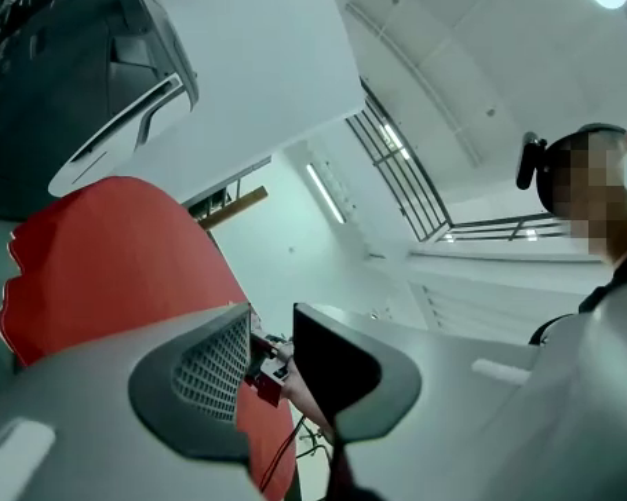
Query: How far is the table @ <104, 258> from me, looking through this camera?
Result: 25.8 centimetres.
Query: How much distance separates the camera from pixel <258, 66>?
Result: 99.6 centimetres.
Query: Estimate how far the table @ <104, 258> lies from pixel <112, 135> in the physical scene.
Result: 62.3 centimetres.
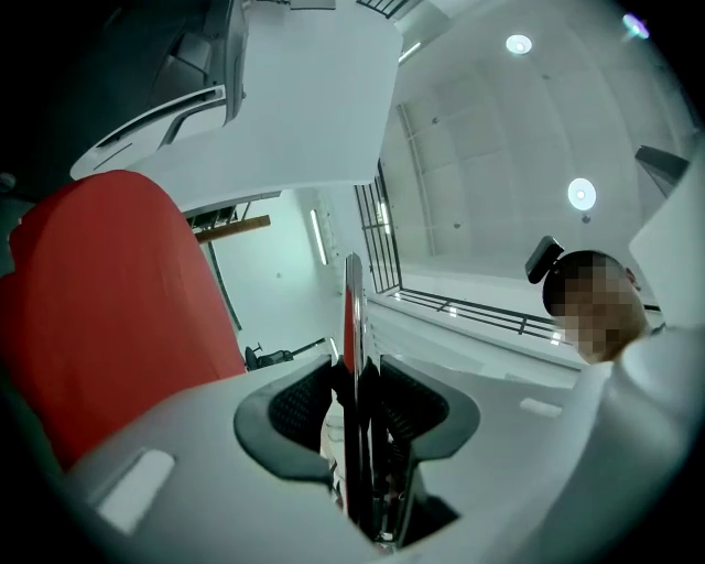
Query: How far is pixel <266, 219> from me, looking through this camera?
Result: 216.2 centimetres.
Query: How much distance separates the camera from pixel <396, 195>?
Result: 568.3 centimetres.
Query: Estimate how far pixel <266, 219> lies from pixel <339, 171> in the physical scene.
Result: 154.9 centimetres.
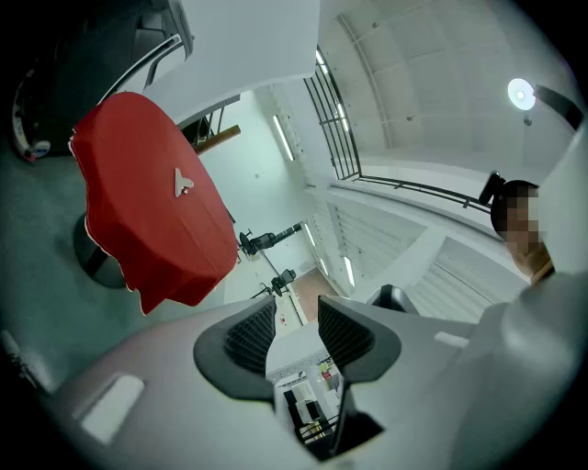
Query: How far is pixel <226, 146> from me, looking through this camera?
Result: 302.5 centimetres.
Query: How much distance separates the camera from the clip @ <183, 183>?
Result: 48.5 centimetres.
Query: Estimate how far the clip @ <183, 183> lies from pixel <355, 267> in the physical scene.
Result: 439.2 centimetres.
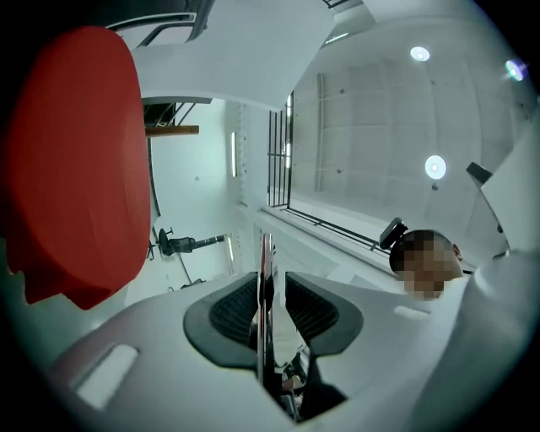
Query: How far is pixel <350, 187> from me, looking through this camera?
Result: 418.8 centimetres.
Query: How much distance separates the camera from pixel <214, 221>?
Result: 397.0 centimetres.
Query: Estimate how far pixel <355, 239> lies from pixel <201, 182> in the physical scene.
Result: 411.0 centimetres.
